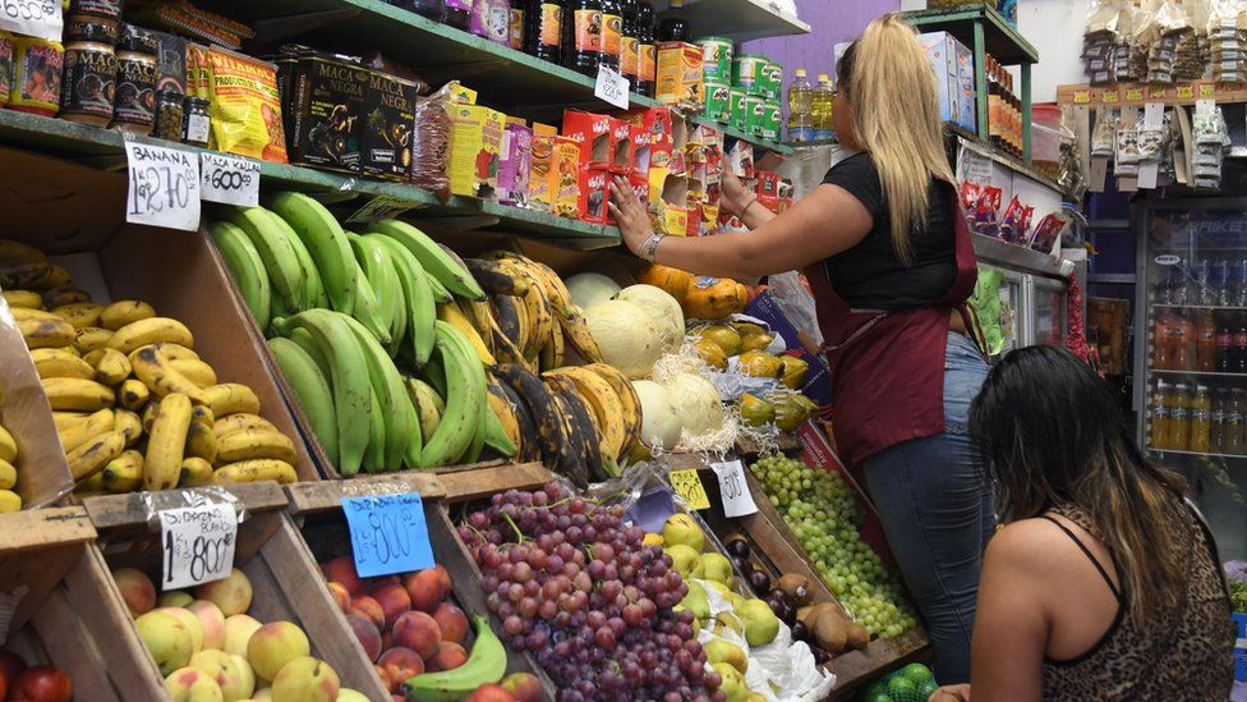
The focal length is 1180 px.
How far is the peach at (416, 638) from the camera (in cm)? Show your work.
Opposite edges: (395, 620), (440, 645)
Physical size ≈ 9.4 cm
Size in the image = √((440 - 395)² + (645 - 620)²) = 51 px
Distance from the camera = focal length × physical size / size in the image = 1180 × 9.4 / 51 = 217.5 cm
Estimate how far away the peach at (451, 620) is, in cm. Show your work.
Opposite edges: (450, 603), (450, 641)
Physical size ≈ 7.5 cm
Size in the image = 641 - 603 = 38 px
Distance from the camera = focal length × physical size / size in the image = 1180 × 7.5 / 38 = 232.9 cm
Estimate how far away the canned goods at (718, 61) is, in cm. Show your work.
Opposite edges: (716, 37), (716, 83)
Physical size ≈ 16.8 cm
Size in the image = 83 - 37 = 46 px
Distance from the camera = focal length × physical size / size in the image = 1180 × 16.8 / 46 = 431.0 cm
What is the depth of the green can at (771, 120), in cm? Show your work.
Opposite edges: (775, 101), (770, 140)
Physical size ≈ 15.7 cm
Size in the image = √((775 - 770)² + (140 - 101)²) = 39 px
Distance from the camera = focal length × physical size / size in the image = 1180 × 15.7 / 39 = 475.0 cm
